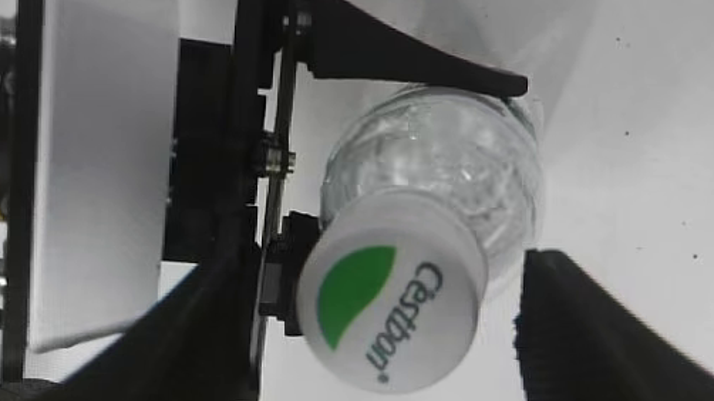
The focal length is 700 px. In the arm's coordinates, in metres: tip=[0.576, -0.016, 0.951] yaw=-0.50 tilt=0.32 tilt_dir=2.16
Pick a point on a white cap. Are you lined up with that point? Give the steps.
White cap: at (393, 280)
Where the gripper would land: (385, 299)
Offset right in the image ≈ 0.001 m
Offset up in the image ≈ 0.004 m
Image right, in the arm's axes = (cos(yaw), sin(yaw)) = (cos(-0.50), sin(-0.50)) = (0.878, -0.479)
Image up, in the arm's axes = (-sin(yaw), cos(yaw)) = (0.479, 0.878)
Move = offset right × image right + offset up × image up = 0.001 × (0.878, -0.479) + 0.004 × (0.479, 0.878) = (0.003, 0.003) m
New position = tip + move = (0.576, -0.016) + (0.003, 0.003) = (0.579, -0.013) m
Distance to move = √(0.003² + 0.003²) = 0.004 m
Lined up (within 0.02 m)? 0.004 < 0.02, so yes
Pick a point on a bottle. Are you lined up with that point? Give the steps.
Bottle: at (431, 216)
Where the gripper would land: (385, 299)
Offset right in the image ≈ 0.007 m
Offset up in the image ≈ 0.014 m
Image right, in the arm's axes = (cos(yaw), sin(yaw)) = (cos(-0.50), sin(-0.50)) = (0.878, -0.479)
Image up, in the arm's axes = (-sin(yaw), cos(yaw)) = (0.479, 0.878)
Move = offset right × image right + offset up × image up = 0.007 × (0.878, -0.479) + 0.014 × (0.479, 0.878) = (0.013, 0.009) m
New position = tip + move = (0.576, -0.016) + (0.013, 0.009) = (0.589, -0.007) m
Distance to move = √(0.013² + 0.009²) = 0.016 m
Lined up (within 0.02 m)? 0.016 < 0.02, so yes
